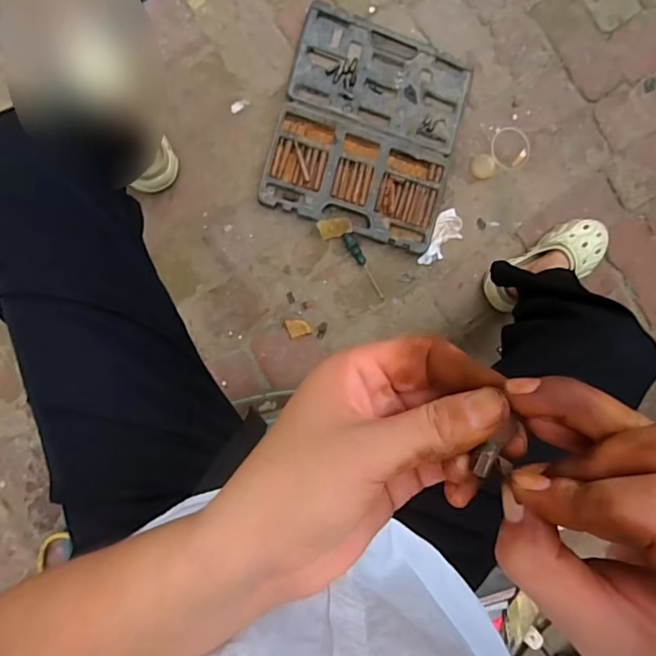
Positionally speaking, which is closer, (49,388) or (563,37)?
(49,388)

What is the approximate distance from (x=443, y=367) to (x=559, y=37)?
1115 millimetres

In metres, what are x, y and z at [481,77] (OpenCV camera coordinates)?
(0.307, -0.501, 0.990)

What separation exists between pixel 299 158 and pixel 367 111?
0.538ft

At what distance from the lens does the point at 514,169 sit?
1003 mm

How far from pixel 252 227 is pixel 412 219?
30.3 centimetres

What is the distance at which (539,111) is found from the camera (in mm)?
1014

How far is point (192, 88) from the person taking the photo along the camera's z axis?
0.901 metres

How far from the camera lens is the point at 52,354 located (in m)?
0.452

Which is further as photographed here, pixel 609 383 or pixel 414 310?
pixel 414 310

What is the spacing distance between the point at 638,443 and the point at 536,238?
94.1 cm

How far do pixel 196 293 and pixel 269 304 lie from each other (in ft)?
0.438

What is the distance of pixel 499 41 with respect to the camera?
998 millimetres

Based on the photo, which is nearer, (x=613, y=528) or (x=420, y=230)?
(x=613, y=528)

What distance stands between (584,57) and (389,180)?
518 mm

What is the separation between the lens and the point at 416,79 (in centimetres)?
95.4

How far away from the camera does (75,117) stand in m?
0.824

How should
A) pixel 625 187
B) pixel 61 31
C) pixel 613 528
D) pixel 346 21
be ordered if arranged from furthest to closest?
pixel 625 187 → pixel 346 21 → pixel 61 31 → pixel 613 528

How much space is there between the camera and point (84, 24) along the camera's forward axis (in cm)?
85.3

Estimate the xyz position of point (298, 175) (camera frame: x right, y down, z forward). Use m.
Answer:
(-0.054, -0.279, 0.908)

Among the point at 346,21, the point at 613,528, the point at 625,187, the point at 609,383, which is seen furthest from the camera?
the point at 625,187

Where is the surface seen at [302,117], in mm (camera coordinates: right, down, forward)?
(-46, -386, 911)

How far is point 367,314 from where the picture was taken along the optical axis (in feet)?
3.126
